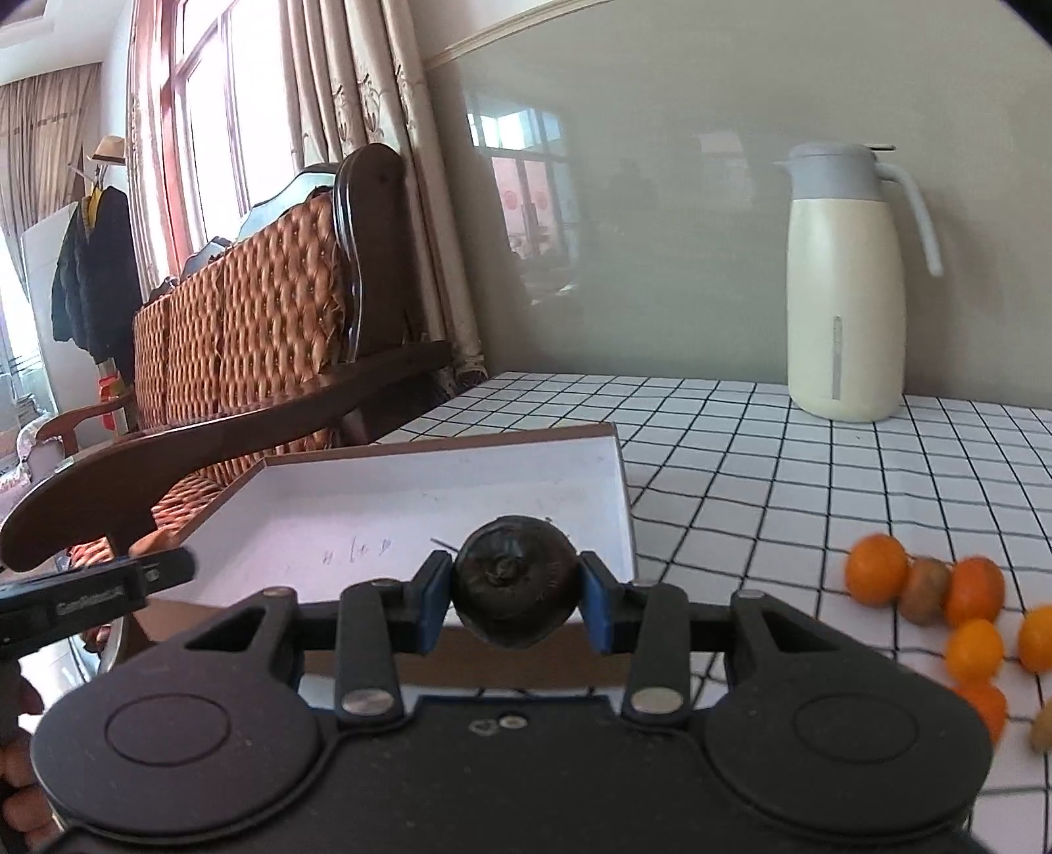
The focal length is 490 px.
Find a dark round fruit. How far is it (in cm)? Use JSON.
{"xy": [517, 573], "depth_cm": 12.3}
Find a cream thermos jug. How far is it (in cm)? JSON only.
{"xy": [845, 289], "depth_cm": 35.6}
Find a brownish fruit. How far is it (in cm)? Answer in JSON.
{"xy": [922, 597], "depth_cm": 17.1}
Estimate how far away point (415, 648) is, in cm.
9.2
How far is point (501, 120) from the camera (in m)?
0.616
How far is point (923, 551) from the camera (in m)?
0.225
